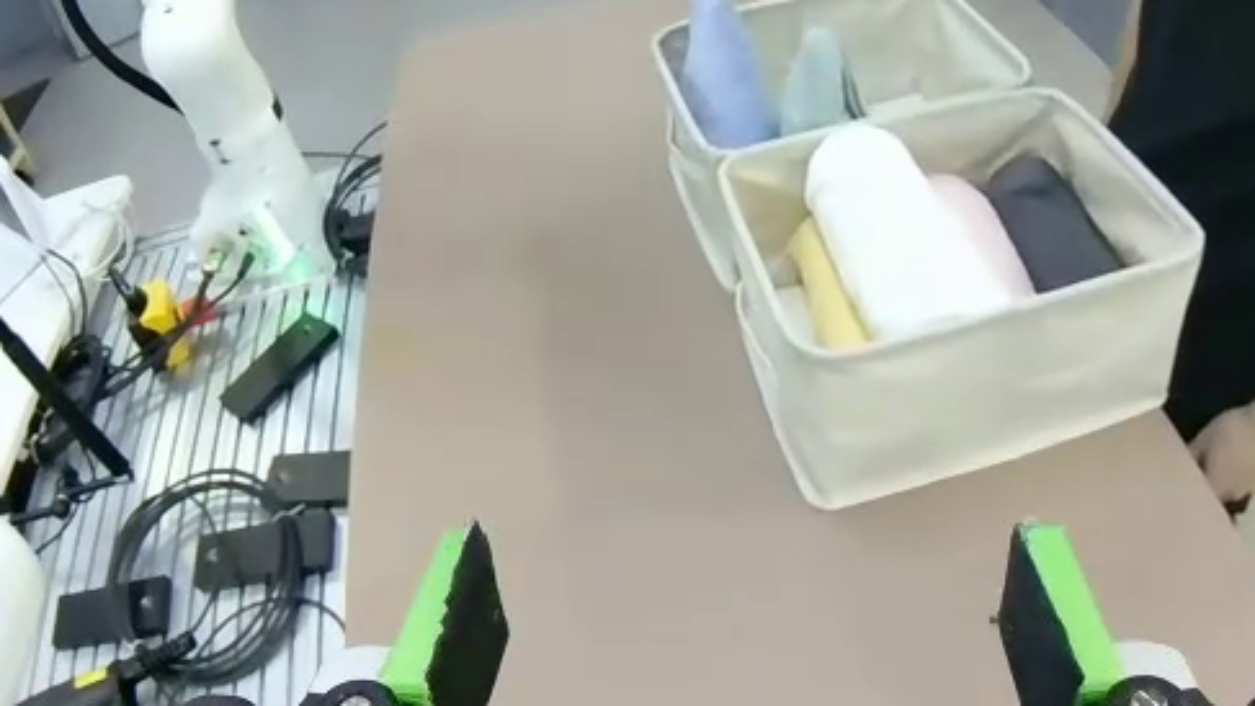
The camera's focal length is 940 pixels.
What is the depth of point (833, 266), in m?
0.678
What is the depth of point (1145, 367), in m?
0.595
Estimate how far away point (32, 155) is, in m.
3.154
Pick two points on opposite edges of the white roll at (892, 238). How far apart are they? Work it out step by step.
Physical span ≈ 8.1 cm
Opposite edges: (841, 274), (941, 205)
Span in the image = √((941 - 841)² + (274 - 205)²) = 121 px
